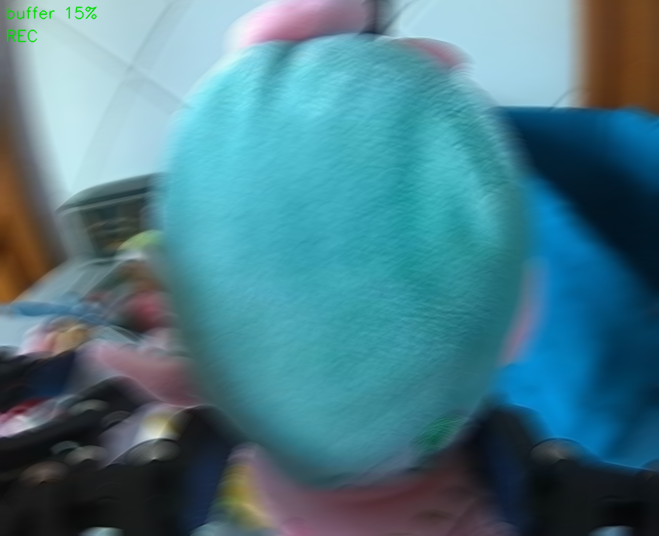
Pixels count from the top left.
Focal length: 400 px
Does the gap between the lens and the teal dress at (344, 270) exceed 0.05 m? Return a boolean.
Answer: true
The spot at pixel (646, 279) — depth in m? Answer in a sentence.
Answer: The camera sees the spot at pixel (646, 279) at a depth of 0.550 m.
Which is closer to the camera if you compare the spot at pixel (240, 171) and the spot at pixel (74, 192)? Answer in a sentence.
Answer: Comparing the spot at pixel (240, 171) with the spot at pixel (74, 192), the nearer to the camera is the spot at pixel (240, 171).
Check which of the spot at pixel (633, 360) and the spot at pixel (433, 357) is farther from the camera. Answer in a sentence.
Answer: In terms of distance to the camera, between the spot at pixel (633, 360) and the spot at pixel (433, 357) the larger belongs to the spot at pixel (633, 360).
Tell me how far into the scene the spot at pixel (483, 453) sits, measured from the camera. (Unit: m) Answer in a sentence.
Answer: From the viewpoint of this photo, the spot at pixel (483, 453) is 0.085 m away.
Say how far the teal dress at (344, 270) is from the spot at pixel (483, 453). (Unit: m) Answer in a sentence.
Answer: The straight-line distance between the teal dress at (344, 270) and the spot at pixel (483, 453) is 0.059 m.
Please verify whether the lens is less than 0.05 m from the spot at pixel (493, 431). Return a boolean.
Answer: false
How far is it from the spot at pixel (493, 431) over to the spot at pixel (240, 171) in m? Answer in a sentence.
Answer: In the real scene, the spot at pixel (493, 431) and the spot at pixel (240, 171) are separated by 0.077 m, point to point.
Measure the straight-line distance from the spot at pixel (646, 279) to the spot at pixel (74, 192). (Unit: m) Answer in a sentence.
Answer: The real-world distance between the spot at pixel (646, 279) and the spot at pixel (74, 192) is approximately 1.359 m.
